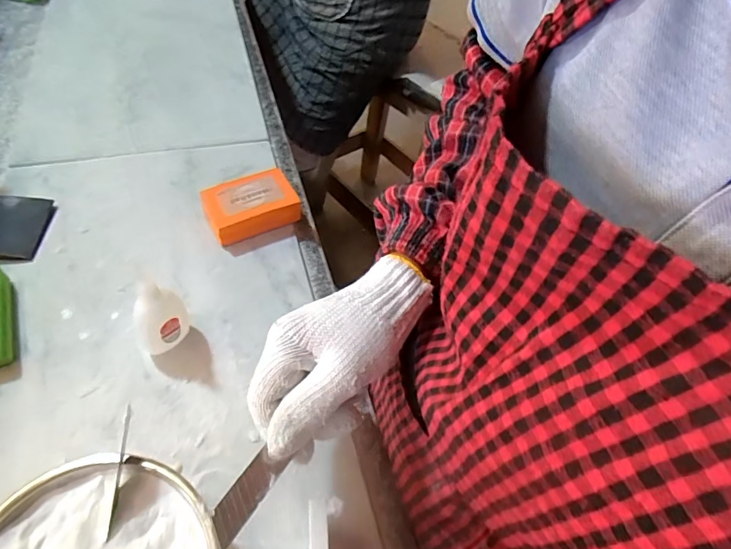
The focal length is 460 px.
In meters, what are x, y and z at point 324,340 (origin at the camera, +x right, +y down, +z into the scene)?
(-0.025, 0.039, 0.269)

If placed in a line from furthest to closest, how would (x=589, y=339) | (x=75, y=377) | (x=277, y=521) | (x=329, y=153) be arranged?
(x=329, y=153)
(x=75, y=377)
(x=277, y=521)
(x=589, y=339)

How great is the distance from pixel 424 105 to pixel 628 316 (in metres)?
0.96

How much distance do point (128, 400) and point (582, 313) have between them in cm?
34.2

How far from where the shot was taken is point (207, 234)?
48.2 cm

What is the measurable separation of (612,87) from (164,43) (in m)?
0.73

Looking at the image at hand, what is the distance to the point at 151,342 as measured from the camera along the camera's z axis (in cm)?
38.9

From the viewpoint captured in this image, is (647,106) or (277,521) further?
(277,521)

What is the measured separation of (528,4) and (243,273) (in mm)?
322

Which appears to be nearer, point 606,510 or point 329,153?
point 606,510

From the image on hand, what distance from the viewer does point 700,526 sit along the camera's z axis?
13.9cm

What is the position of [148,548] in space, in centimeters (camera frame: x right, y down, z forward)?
(-13.3, 16.8, 27.1)

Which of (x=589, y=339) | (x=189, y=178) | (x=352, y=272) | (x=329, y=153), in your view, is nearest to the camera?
(x=589, y=339)

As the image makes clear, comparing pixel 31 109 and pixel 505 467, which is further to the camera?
pixel 31 109

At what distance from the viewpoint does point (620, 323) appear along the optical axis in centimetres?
16.9

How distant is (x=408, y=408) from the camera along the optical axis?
315 millimetres

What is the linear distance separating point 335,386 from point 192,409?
6.57 inches

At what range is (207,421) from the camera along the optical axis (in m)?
0.36

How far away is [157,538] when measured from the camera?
0.902 ft

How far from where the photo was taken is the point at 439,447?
0.878 ft

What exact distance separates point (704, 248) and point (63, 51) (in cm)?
84.8

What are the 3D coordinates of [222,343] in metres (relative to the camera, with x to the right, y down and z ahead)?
(-0.129, 0.062, 0.403)

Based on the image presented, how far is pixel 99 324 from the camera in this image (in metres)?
0.40
